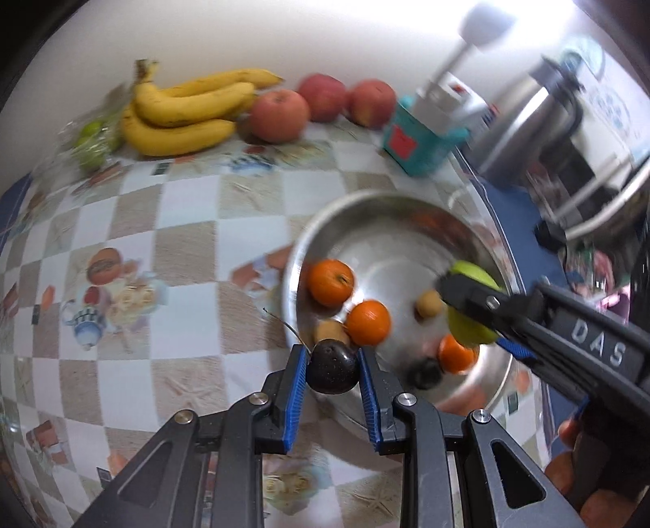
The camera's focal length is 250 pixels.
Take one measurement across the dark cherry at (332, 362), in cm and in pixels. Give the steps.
True size ≈ 2.6 cm
Endpoints: (331, 394), (334, 339)
Size in pixels = √((334 - 331)² + (394 - 339)²) = 55 px
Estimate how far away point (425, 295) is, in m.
0.21
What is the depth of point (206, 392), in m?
0.16
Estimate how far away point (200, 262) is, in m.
0.19
